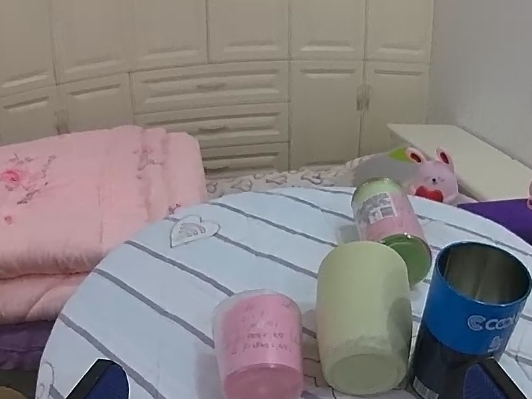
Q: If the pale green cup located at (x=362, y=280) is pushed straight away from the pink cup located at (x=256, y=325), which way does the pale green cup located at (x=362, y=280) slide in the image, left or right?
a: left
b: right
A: b: right
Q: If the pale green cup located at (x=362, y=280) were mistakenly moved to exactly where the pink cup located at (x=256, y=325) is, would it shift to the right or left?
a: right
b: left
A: b: left
